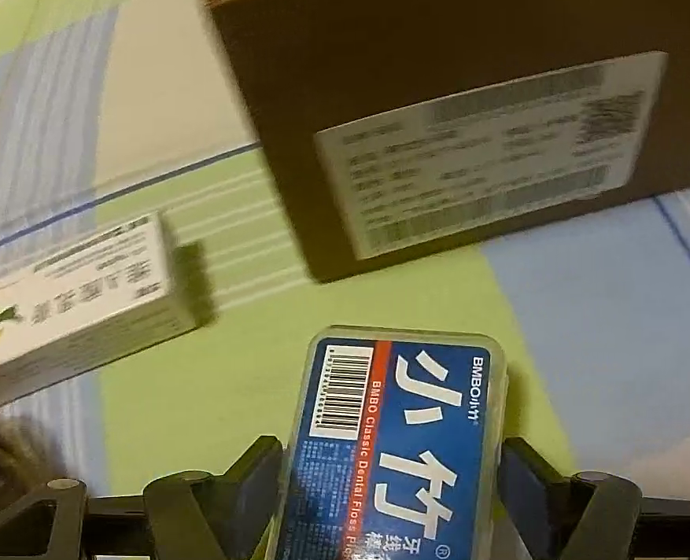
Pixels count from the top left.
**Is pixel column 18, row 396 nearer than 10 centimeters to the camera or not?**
no

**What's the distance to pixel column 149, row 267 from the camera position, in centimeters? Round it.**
20 centimeters

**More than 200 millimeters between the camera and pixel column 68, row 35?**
yes

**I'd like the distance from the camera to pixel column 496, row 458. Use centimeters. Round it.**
13 centimeters

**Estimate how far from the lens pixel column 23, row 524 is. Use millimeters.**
76 millimeters

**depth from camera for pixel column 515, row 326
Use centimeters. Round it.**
19 centimeters

